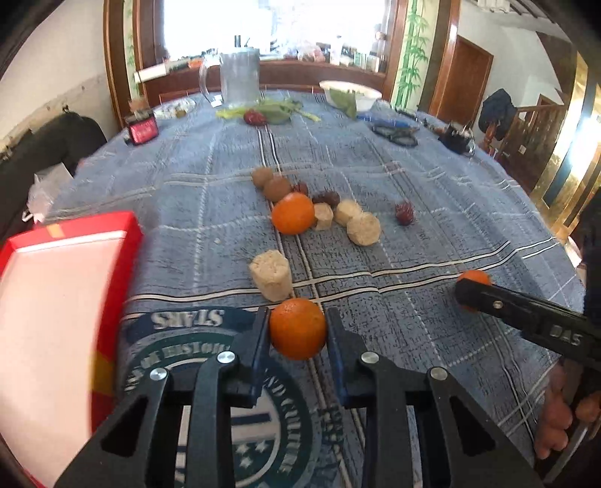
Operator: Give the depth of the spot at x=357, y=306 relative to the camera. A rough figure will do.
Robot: Approximately 15 cm.
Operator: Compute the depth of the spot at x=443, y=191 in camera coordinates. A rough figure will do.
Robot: Approximately 26 cm.
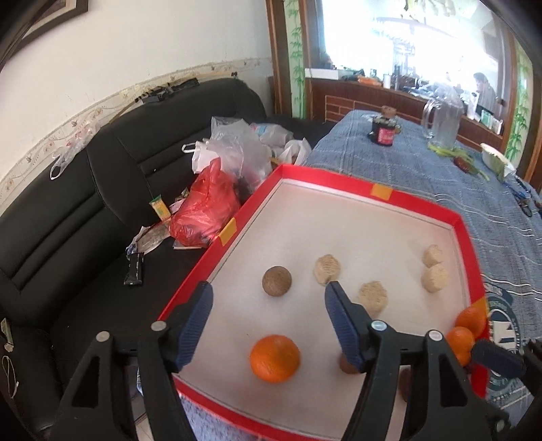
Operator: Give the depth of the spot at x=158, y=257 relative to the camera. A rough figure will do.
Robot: Approximately 63 cm.
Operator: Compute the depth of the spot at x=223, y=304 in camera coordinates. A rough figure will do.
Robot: Approximately 15 cm.
